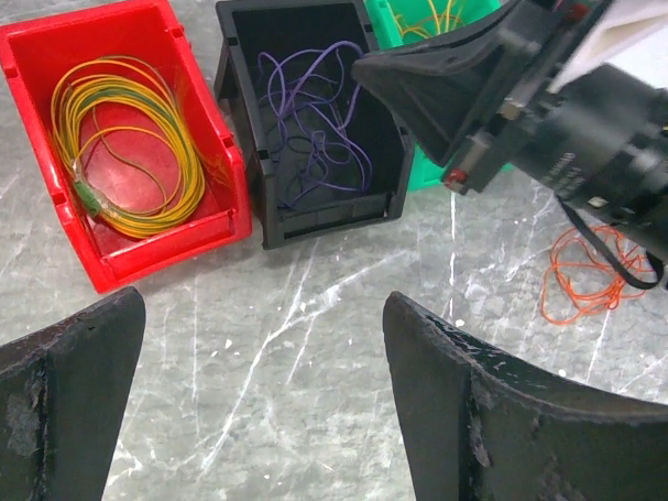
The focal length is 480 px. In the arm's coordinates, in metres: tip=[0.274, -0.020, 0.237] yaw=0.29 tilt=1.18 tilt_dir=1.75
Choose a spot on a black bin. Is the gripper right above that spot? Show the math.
Black bin: at (329, 167)
Spot straight below the gripper: (198, 341)
Error right in the picture ≈ 0.104 m
Error up in the picture ≈ 0.152 m
Picture right, in the arm's axes = (cos(yaw), sin(yaw)) = (cos(0.29), sin(0.29)) = (0.958, 0.286)
Picture up, in the arm's axes = (-sin(yaw), cos(yaw)) = (-0.286, 0.958)
Move = error right × picture right + error up × picture up = 0.104 × (0.958, 0.286) + 0.152 × (-0.286, 0.958) = (0.056, 0.175) m
Goal = tip + move = (0.274, -0.020) + (0.056, 0.175) = (0.330, 0.155) m
Length of the move = √(0.056² + 0.175²) = 0.184 m
Lined up (within 0.02 m)? 0.184 ≥ 0.02, so no
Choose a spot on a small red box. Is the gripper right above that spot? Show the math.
Small red box: at (47, 44)
Spot straight below the gripper: (198, 341)
Error right in the picture ≈ -0.120 m
Error up in the picture ≈ 0.191 m
Picture right, in the arm's axes = (cos(yaw), sin(yaw)) = (cos(0.29), sin(0.29)) = (0.958, 0.286)
Picture up, in the arm's axes = (-sin(yaw), cos(yaw)) = (-0.286, 0.958)
Move = error right × picture right + error up × picture up = -0.120 × (0.958, 0.286) + 0.191 × (-0.286, 0.958) = (-0.170, 0.149) m
Goal = tip + move = (0.274, -0.020) + (-0.170, 0.149) = (0.104, 0.129) m
Length of the move = √((-0.170)² + 0.149²) = 0.226 m
Lined up (within 0.02 m)? 0.226 ≥ 0.02, so no
